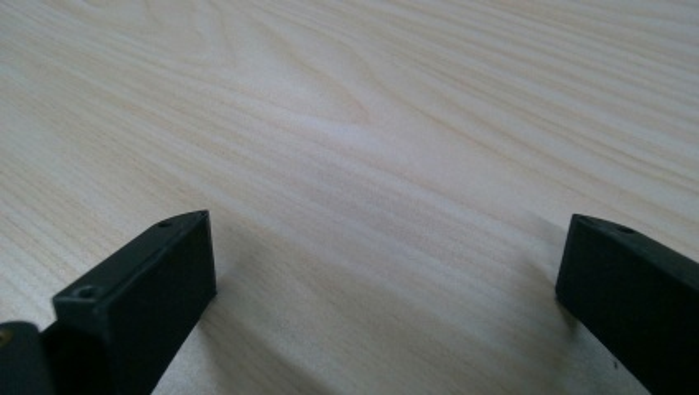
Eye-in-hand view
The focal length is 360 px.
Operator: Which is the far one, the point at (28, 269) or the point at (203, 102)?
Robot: the point at (203, 102)
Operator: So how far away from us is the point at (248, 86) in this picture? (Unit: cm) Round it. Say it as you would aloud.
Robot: thirteen centimetres
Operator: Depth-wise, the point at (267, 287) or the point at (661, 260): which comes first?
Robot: the point at (661, 260)
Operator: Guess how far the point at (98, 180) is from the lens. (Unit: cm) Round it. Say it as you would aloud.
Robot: eleven centimetres
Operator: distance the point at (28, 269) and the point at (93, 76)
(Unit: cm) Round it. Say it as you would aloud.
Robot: seven centimetres
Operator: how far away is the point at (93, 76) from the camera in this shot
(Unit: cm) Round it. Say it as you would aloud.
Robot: thirteen centimetres
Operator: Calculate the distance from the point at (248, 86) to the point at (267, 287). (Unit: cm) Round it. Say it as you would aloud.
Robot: seven centimetres
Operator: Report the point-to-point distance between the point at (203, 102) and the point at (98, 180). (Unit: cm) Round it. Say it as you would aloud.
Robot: four centimetres
